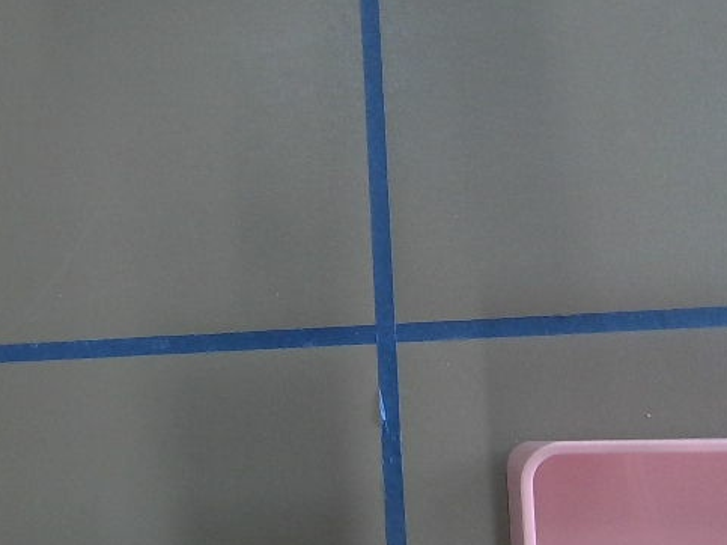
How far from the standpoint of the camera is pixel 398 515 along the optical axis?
0.348 metres

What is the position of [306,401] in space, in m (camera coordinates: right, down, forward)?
(-0.030, 0.067, 0.358)

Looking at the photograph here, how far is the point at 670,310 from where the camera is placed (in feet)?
1.164

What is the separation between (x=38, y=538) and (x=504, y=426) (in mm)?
251

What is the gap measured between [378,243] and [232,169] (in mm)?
90

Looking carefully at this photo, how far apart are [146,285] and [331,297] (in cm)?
10.1

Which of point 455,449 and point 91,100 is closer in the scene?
point 455,449

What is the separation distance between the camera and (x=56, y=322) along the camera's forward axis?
14.64 inches

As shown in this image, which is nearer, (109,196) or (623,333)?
(623,333)

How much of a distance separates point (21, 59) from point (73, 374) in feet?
0.602

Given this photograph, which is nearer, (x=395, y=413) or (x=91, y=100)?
(x=395, y=413)

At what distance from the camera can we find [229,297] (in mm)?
369

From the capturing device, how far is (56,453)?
0.362 m

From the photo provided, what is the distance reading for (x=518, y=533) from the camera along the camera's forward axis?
0.310 metres

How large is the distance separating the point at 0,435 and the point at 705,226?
38.4 cm

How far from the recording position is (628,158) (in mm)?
367

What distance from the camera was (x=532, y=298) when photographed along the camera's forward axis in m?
0.359

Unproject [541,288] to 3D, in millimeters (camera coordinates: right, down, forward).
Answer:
(90, 8, 360)

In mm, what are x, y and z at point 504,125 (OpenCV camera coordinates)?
(74, -77, 373)

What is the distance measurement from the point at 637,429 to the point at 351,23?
259 mm

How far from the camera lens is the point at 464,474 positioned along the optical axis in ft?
1.144
